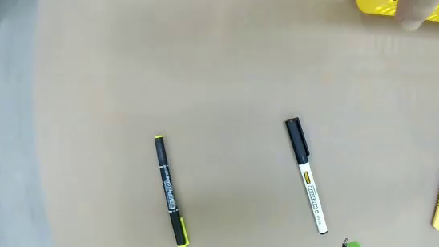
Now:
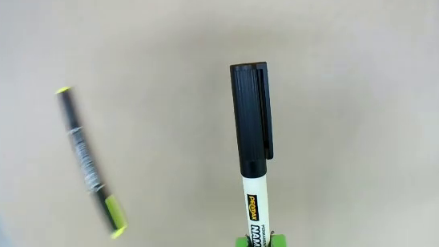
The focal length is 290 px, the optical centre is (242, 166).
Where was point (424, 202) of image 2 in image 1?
[396, 215]
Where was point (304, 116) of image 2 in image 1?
[319, 161]
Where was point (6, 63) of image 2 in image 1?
[102, 110]
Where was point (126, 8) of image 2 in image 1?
[213, 88]
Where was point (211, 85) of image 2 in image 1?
[266, 142]
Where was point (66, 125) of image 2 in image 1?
[155, 163]
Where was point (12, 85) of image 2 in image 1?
[106, 128]
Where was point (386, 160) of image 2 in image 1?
[368, 187]
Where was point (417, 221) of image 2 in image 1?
[393, 229]
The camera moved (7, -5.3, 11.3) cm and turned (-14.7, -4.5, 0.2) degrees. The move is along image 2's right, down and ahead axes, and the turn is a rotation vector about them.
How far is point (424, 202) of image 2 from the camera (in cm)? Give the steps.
Same point in image 1: (396, 215)
Lens distortion: too large to triangulate
Depth ≈ 21.0 cm
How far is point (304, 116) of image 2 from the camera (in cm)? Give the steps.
Same point in image 1: (319, 161)
Lens distortion: small
Without the rotation = (319, 161) rotated by (14.7, 4.5, -0.2) degrees = (347, 83)
Disparity in x = 347 - 304 = 43 px
Pixels from centre = 347 - 242 = 105 px
Depth = (focal length · move right - pixels from centre · move ahead) / disparity = (290 · 7 - 105 · 11.3) / 43 = (2030 - 1186.5) / 43 = 843.5 / 43 = 19.6 cm
